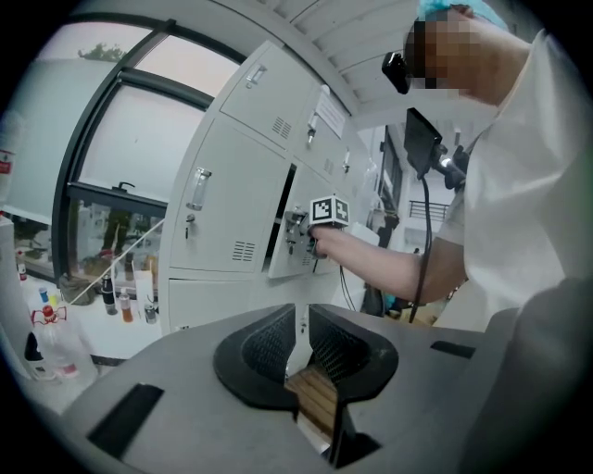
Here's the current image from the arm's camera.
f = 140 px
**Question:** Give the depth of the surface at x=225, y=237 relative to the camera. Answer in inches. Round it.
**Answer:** I'd say 15 inches.

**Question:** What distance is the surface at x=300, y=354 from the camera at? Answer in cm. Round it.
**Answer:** Its depth is about 80 centimeters.

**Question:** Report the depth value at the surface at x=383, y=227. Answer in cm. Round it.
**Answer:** The depth is 164 centimeters.

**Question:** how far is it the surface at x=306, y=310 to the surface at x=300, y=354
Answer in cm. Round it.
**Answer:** Just about 40 centimeters.

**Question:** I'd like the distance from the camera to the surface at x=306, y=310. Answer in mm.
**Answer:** The depth is 728 millimeters.

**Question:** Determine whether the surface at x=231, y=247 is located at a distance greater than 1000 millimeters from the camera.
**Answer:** No

